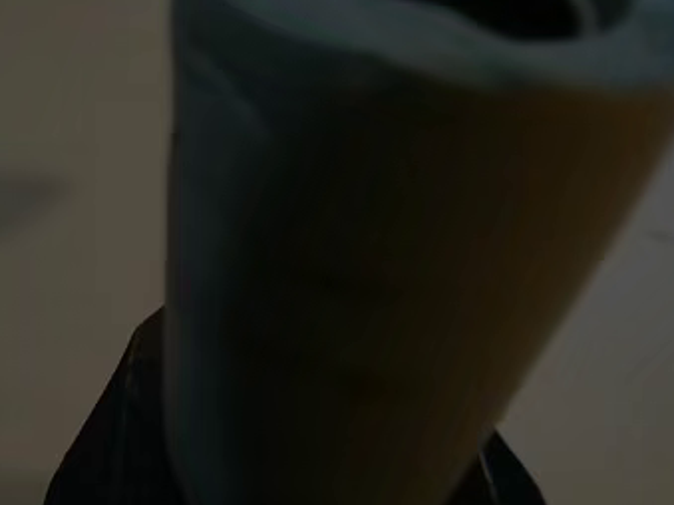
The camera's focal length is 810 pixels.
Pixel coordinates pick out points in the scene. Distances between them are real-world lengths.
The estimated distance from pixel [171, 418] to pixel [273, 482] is one centimetre.
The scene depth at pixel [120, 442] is seven centimetres.
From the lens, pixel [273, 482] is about six centimetres away.
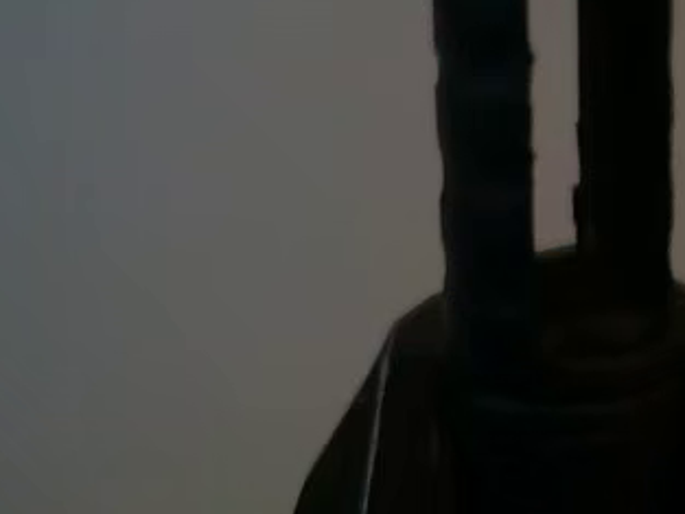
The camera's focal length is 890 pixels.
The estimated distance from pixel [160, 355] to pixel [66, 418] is five centimetres.
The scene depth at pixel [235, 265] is thirty-five centimetres.
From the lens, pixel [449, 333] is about eight centimetres away.
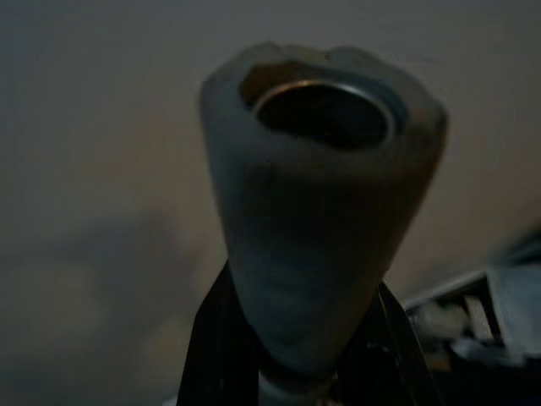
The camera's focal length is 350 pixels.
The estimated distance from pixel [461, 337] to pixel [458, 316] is four centimetres.
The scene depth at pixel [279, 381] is eight centimetres.
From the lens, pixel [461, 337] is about seventy-one centimetres away.
